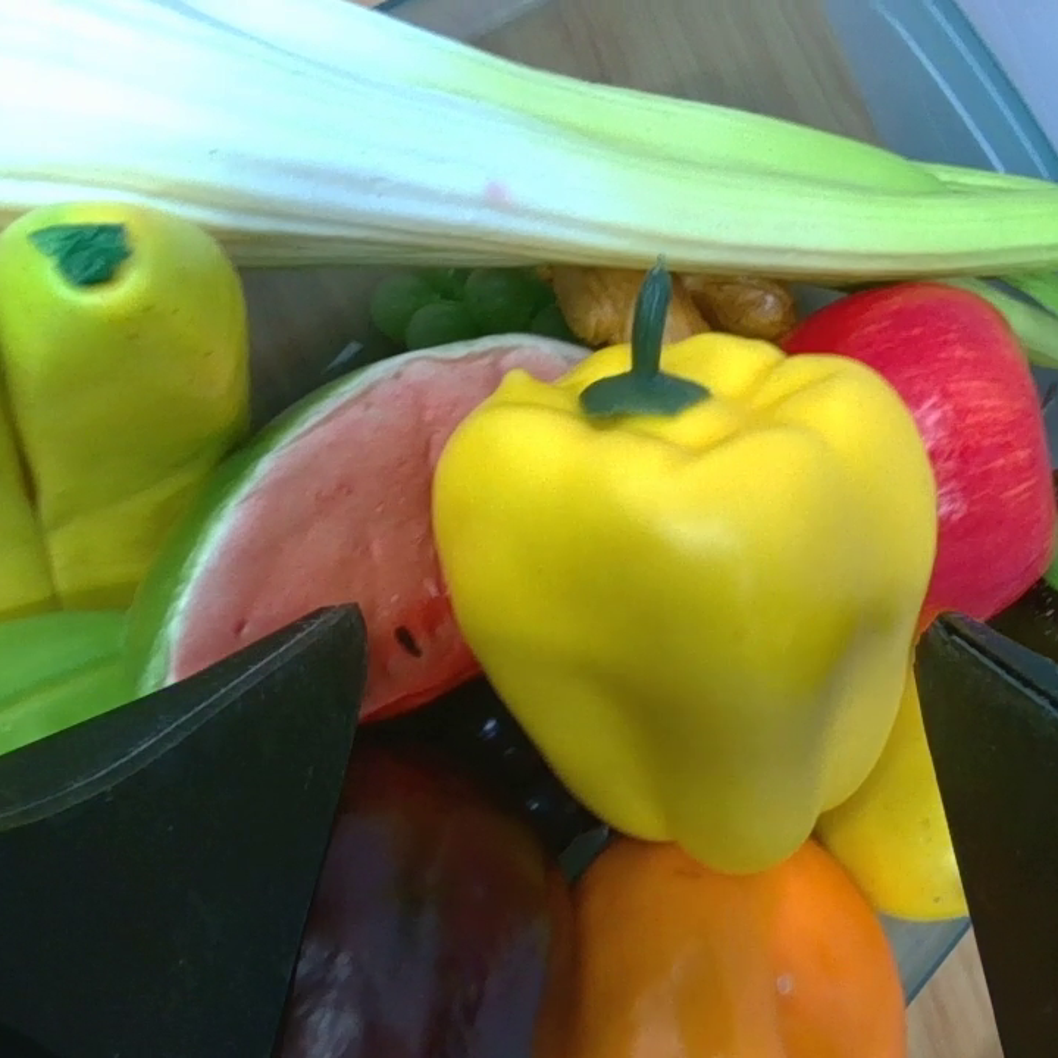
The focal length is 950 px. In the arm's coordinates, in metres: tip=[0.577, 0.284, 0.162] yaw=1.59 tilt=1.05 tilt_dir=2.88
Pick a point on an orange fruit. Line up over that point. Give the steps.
Orange fruit: pixel (726, 949)
Where the gripper would land: (633, 634)
Offset right in the image ≈ 0.026 m
Offset up in the image ≈ -0.057 m
Image right, in the arm's axes = (cos(yaw), sin(yaw)) = (cos(1.59), sin(1.59)) = (-0.019, 1.000)
Image up, in the arm's axes = (-sin(yaw), cos(yaw)) = (-1.000, -0.019)
Move = offset right * image right + offset up * image up = 0.026 * (-0.019, 1.000) + (-0.057) * (-1.000, -0.019) = (0.057, 0.027) m
Target = tip + move = (0.577, 0.284) + (0.057, 0.027) = (0.634, 0.311) m
Length of the move = sqrt(0.057^2 + 0.027^2) = 0.063 m
Lined up before moving (within 0.02 m)? 0.063 >= 0.02, so no
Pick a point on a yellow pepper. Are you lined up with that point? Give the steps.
Yellow pepper: pixel (691, 553)
Where the gripper would land: (633, 634)
Offset right in the image ≈ -0.004 m
Offset up in the image ≈ 0.011 m
Image right, in the arm's axes = (cos(yaw), sin(yaw)) = (cos(1.59), sin(1.59)) = (-0.019, 1.000)
Image up, in the arm's axes = (-sin(yaw), cos(yaw)) = (-1.000, -0.019)
Move = offset right * image right + offset up * image up = -0.004 * (-0.019, 1.000) + 0.011 * (-1.000, -0.019) = (-0.011, -0.004) m
Target = tip + move = (0.577, 0.284) + (-0.011, -0.004) = (0.566, 0.280) m
Length of the move = sqrt((-0.011)^2 + (-0.004)^2) = 0.012 m
Lined up (within 0.02 m)? 0.012 < 0.02, so yes
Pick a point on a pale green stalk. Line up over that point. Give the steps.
Pale green stalk: pixel (484, 156)
Where the gripper would land: (633, 634)
Offset right in the image ≈ -0.021 m
Offset up in the image ≈ 0.079 m
Image right, in the arm's axes = (cos(yaw), sin(yaw)) = (cos(1.59), sin(1.59)) = (-0.019, 1.000)
Image up, in the arm's axes = (-sin(yaw), cos(yaw)) = (-1.000, -0.019)
Move = offset right * image right + offset up * image up = -0.021 * (-0.019, 1.000) + 0.079 * (-1.000, -0.019) = (-0.079, -0.023) m
Target = tip + move = (0.577, 0.284) + (-0.079, -0.023) = (0.498, 0.261) m
Length of the move = sqrt((-0.079)^2 + (-0.023)^2) = 0.082 m
Lined up before moving (within 0.02 m)? 0.082 >= 0.02, so no
